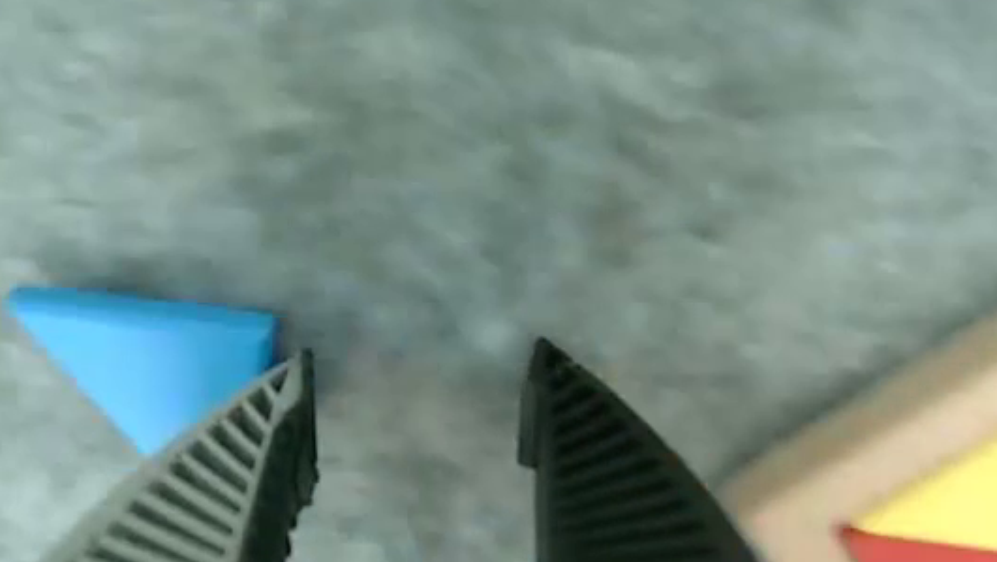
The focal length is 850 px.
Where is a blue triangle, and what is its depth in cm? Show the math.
Position in the image: (147, 350)
Endpoints: (132, 442), (149, 297)
Apparent size = sqrt((149 - 132)**2 + (442 - 297)**2) = 146 px
Real size ~ 2.1 cm
Depth = focal length * real size / apparent size = 850 * 2.1 / 146 = 12.2 cm
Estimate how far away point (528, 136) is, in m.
0.11
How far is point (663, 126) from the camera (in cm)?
11.3
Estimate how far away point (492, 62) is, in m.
0.11
